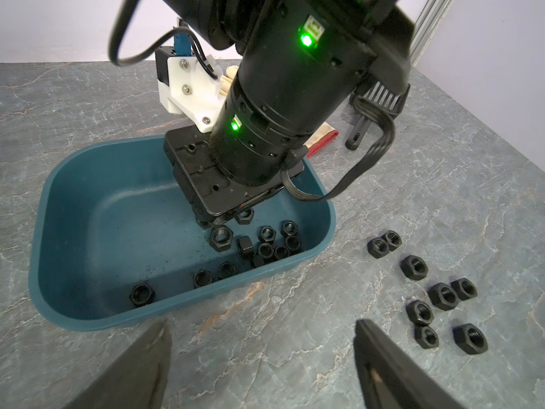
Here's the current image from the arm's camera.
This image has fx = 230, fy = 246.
(1) How far away does pixel [185, 35] sit from the point where this was shot? Use centimetres. Number only.
Solution: 15.7
(2) Guess how far pixel [510, 68] is from the lens. Use centimetres. Number only.
Solution: 50.1
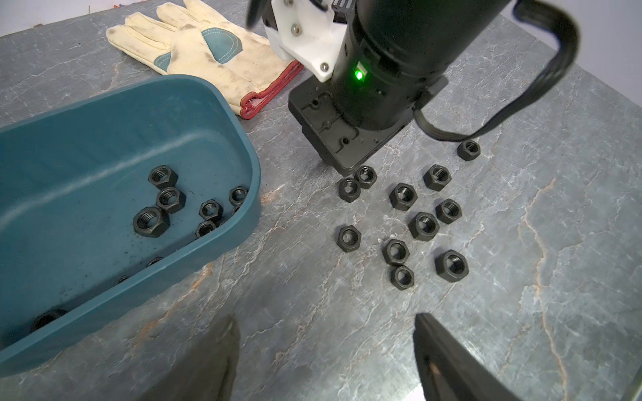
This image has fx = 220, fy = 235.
(3) How far away does pixel [60, 128] sit from the point where this was shot? Use centimetres. Number only.
Solution: 18.9
(4) Guess how far pixel [181, 148] is from the lens. Use centimetres. Number only.
Solution: 24.9
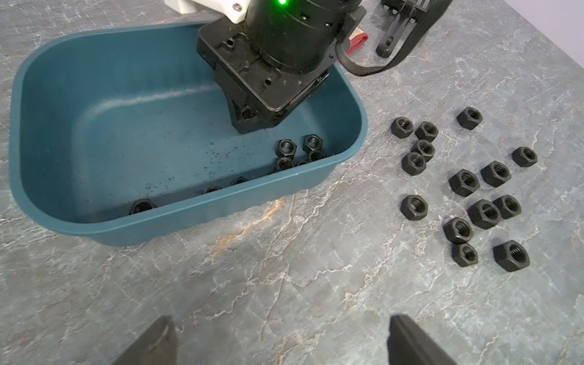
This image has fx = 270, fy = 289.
(5) How far away does pixel [15, 99] sit from the point where this was shot? Use centimetres. Number only.
Solution: 16.7
(6) Guess how far pixel [179, 339] is from the lens. Use centimetres. Number only.
Solution: 18.6
